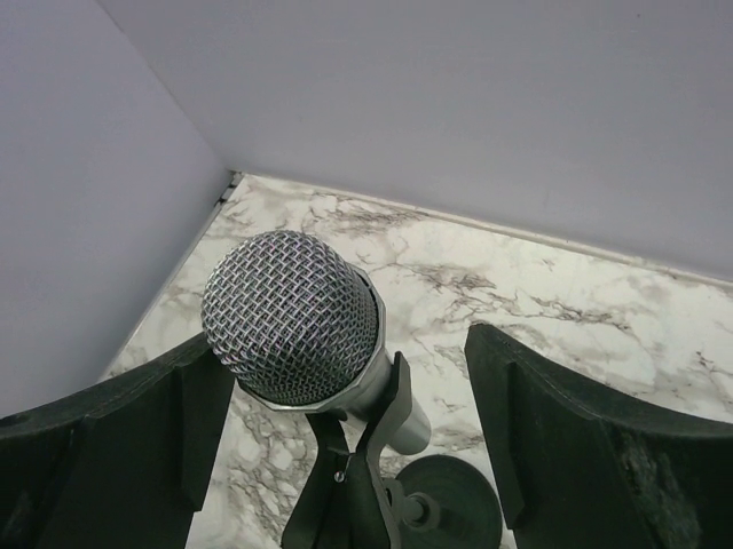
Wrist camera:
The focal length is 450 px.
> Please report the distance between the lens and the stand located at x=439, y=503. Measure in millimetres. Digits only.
417
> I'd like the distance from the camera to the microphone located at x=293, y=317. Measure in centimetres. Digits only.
11.0
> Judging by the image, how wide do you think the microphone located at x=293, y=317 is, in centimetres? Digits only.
5.0
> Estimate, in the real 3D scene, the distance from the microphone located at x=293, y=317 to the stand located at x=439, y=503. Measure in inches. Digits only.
14.8
